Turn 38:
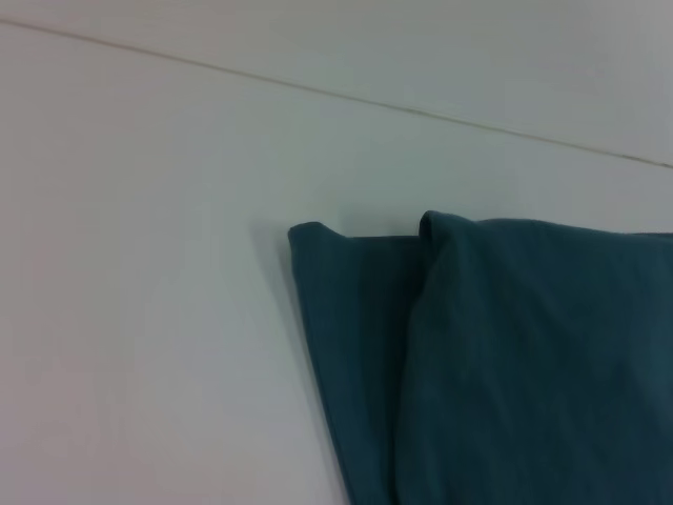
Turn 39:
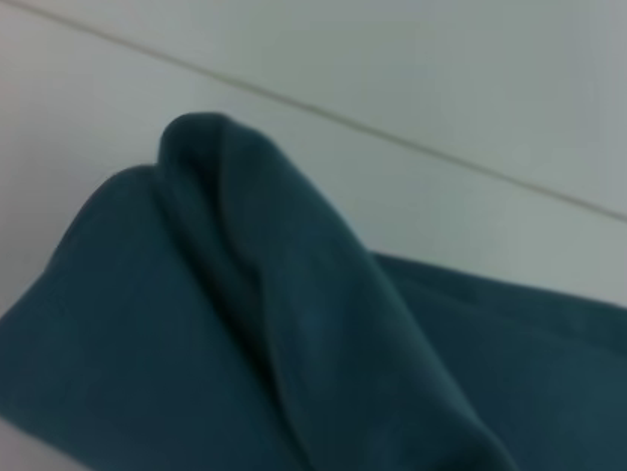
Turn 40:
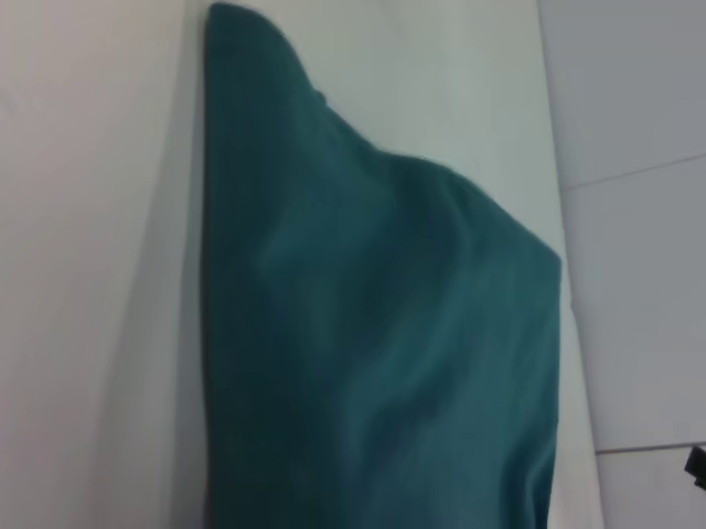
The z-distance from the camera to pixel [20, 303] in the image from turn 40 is 15.9 cm.
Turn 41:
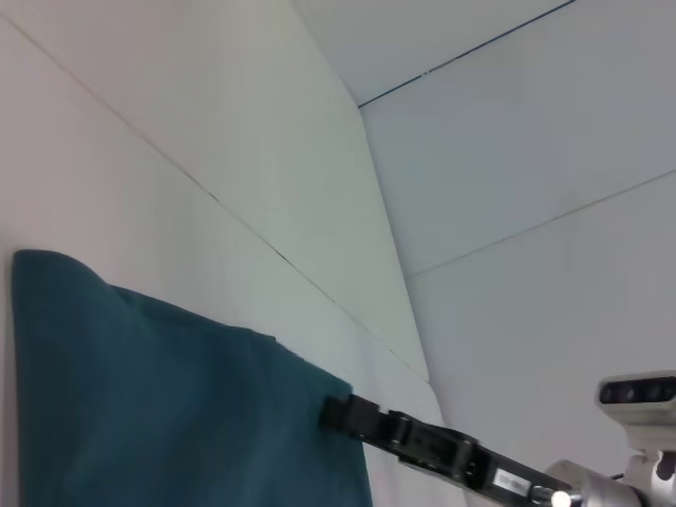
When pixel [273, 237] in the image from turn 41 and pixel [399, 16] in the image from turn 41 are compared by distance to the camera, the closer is pixel [273, 237] in the image from turn 41.
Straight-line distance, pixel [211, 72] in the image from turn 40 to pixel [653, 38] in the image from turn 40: 93.3 cm.
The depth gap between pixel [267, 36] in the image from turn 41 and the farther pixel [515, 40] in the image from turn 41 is 28.8 cm.
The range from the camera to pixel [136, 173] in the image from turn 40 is 20.1 cm.
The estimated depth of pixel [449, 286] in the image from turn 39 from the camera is 37.9 cm.
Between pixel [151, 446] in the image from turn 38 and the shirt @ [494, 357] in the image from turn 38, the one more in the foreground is pixel [151, 446] in the image from turn 38.
